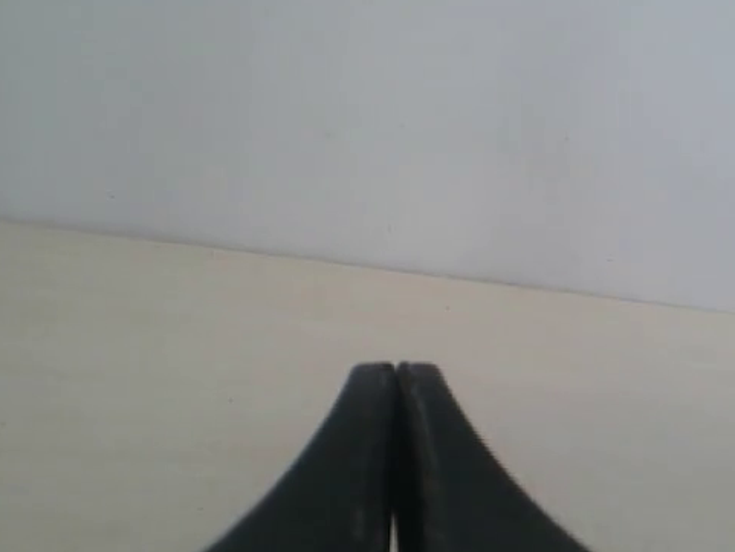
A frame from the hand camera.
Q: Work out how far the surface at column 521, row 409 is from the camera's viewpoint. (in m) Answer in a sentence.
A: In this image, the depth of the surface at column 521, row 409 is roughly 0.569 m.
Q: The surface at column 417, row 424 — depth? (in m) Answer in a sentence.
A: Along the camera's viewing axis, the surface at column 417, row 424 is 0.096 m out.
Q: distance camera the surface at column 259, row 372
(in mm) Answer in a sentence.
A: The camera sees the surface at column 259, row 372 at a depth of 530 mm.
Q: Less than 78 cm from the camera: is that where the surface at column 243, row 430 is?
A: Yes.
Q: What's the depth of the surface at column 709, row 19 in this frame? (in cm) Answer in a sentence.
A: The distance from the camera to the surface at column 709, row 19 is 65.7 cm.
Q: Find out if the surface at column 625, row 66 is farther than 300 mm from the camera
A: Yes.
